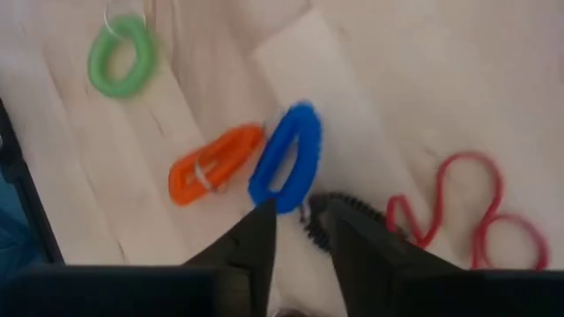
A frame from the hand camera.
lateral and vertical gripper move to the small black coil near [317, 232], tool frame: Right by 0.9 cm, down by 3.2 cm.
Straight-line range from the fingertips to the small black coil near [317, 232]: 4.5 cm.
